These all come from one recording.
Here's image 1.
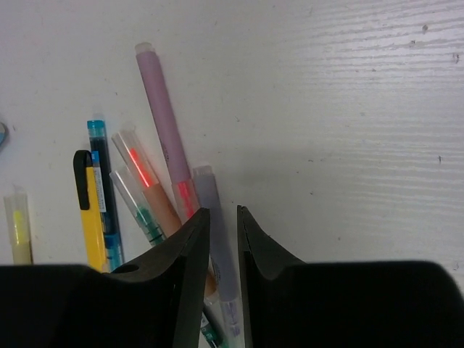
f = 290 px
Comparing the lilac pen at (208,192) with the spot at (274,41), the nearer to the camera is the spot at (274,41).
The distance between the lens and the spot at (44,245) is 22.1 centimetres.
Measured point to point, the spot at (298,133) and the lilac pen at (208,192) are 6.1 centimetres apart.
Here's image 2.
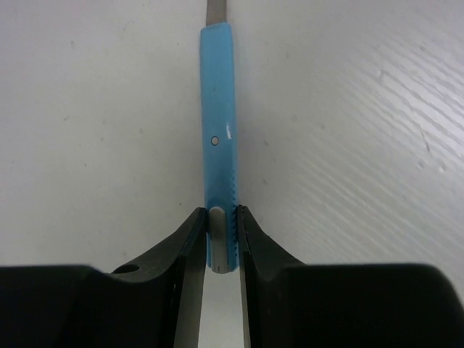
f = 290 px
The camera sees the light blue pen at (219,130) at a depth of 13.8 centimetres.
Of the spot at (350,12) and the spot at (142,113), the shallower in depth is the spot at (350,12).
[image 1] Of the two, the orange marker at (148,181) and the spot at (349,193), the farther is the orange marker at (148,181).
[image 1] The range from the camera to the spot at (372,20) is 13.0 centimetres.
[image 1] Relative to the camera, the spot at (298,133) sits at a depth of 14.8 centimetres.
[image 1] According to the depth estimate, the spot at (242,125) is 15.7 centimetres from the camera.
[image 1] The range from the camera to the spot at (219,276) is 17.4 centimetres.
